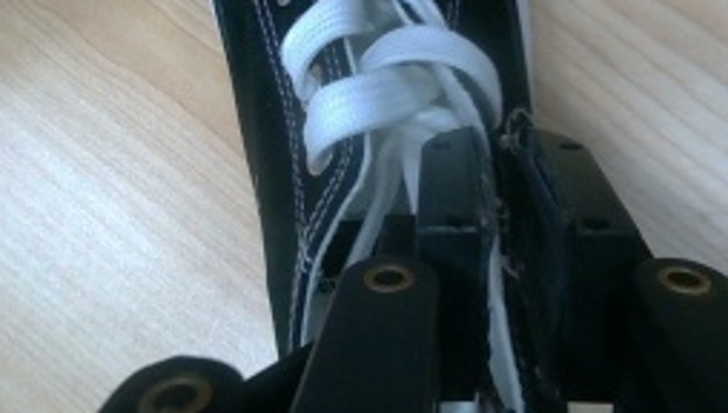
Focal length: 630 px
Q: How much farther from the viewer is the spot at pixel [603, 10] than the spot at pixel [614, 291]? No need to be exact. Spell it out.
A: Five inches.
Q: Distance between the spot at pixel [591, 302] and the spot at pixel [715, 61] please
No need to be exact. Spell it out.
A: Six inches.
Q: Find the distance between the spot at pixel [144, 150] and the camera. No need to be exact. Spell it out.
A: Eight inches.
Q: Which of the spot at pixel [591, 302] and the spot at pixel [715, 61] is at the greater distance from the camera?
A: The spot at pixel [715, 61].
